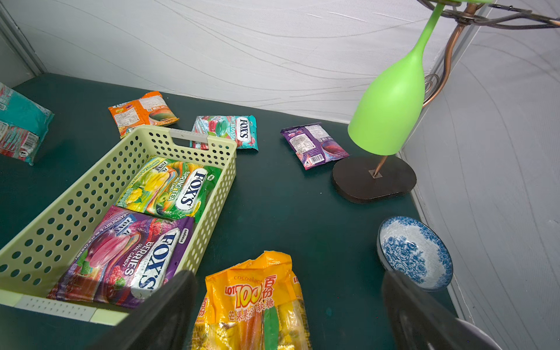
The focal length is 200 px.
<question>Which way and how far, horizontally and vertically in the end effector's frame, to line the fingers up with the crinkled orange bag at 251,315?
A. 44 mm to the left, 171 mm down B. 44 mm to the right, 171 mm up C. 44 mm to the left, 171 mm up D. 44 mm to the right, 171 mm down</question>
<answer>A. 44 mm to the left, 171 mm down</answer>
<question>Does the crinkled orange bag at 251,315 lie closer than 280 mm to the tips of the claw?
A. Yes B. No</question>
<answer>A. Yes</answer>
